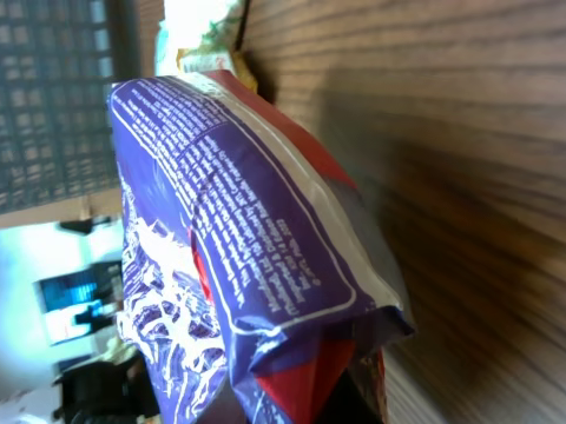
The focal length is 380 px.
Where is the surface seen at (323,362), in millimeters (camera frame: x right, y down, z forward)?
(7, 25, 64)

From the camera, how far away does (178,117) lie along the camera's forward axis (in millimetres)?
103

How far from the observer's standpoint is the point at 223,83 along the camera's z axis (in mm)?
124

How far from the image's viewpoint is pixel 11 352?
2692 mm

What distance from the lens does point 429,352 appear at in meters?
0.142

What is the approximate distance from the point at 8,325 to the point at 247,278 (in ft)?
10.751

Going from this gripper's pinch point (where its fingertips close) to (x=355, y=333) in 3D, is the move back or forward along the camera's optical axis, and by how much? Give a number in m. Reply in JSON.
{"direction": "back", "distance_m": 0.026}

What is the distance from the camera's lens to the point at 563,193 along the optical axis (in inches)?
3.66

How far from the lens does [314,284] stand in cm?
6.8

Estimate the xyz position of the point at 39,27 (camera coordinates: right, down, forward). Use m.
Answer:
(-0.312, -0.237, 0.489)

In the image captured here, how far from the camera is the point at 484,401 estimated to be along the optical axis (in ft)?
0.406

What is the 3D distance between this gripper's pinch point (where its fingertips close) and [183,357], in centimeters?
3.2

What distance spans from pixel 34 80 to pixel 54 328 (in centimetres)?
264.2

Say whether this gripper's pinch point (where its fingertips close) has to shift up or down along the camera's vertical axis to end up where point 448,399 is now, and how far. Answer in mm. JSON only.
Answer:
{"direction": "down", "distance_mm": 34}

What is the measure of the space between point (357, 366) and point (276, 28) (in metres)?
0.183

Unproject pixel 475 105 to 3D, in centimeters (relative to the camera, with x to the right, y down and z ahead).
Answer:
(5.6, -3.1, 11.0)

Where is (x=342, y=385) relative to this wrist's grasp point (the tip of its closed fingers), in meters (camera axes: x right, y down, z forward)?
(0.009, -0.005, -0.030)

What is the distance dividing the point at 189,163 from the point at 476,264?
9.2cm

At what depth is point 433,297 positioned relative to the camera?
13.6cm

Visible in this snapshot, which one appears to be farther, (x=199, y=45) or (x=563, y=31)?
(x=199, y=45)

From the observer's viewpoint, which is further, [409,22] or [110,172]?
[110,172]

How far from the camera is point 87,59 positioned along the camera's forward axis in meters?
0.529

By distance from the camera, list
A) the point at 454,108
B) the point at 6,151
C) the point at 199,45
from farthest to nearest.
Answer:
the point at 6,151, the point at 199,45, the point at 454,108

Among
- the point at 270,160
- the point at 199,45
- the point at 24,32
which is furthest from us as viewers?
the point at 24,32

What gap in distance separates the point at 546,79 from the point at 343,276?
0.073 m

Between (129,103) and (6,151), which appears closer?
(129,103)

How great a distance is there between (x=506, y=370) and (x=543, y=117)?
0.246 feet
